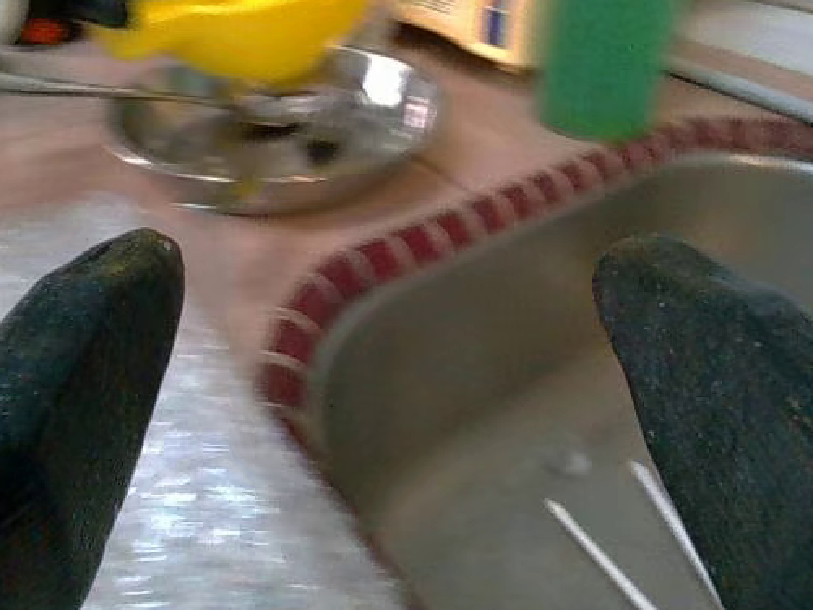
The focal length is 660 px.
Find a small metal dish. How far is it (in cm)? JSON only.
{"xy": [312, 153], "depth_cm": 31.4}
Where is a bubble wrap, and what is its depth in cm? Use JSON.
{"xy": [229, 529], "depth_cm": 13.5}
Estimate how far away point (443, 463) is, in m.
0.325
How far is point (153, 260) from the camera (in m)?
0.088
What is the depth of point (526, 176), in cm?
30.4
